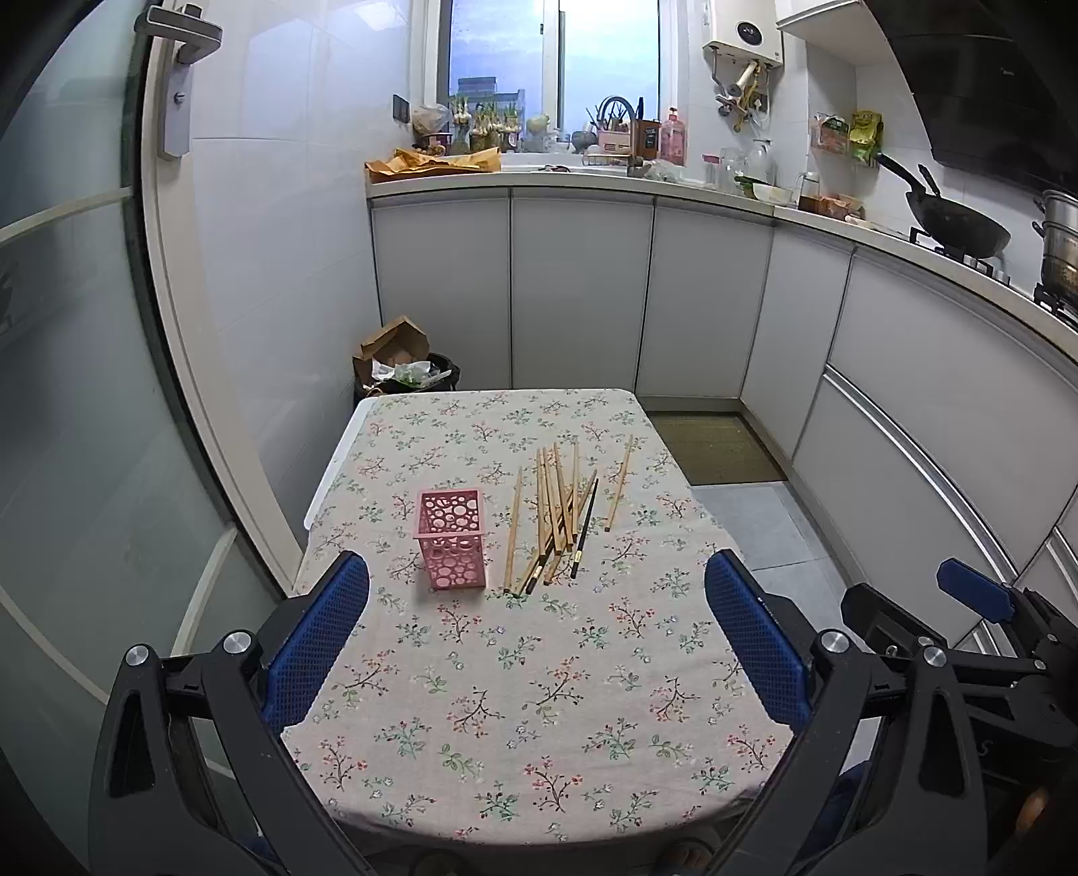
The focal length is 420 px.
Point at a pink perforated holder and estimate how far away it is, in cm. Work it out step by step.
Position in the image: (450, 540)
Edges: (418, 542), (482, 537)
Apparent size = √((482 - 418)² + (542 - 537)²) = 64 px
Actual size ≈ 7.0 cm
Distance = focal length · actual size / apparent size = 420 · 7.0 / 64 = 45.9 cm
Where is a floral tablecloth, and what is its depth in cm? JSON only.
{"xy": [540, 708], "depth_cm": 35.3}
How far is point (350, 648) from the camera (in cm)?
39.0
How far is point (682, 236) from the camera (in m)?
1.055
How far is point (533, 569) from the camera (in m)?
0.509
